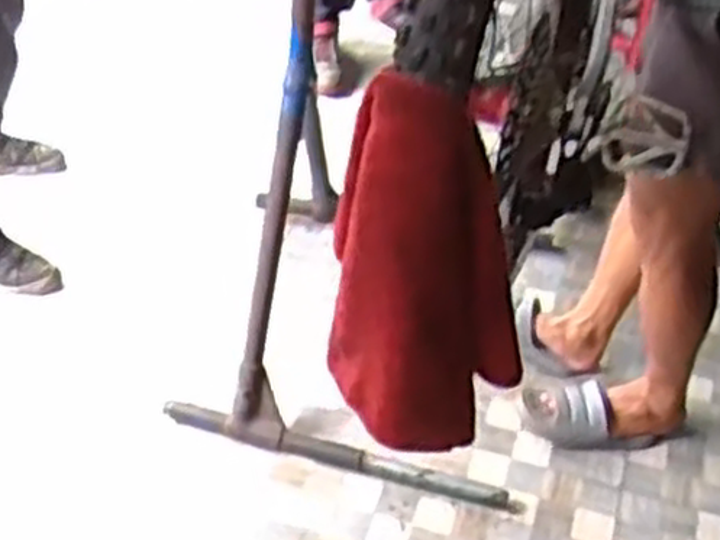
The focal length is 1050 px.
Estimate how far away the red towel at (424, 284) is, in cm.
83.7
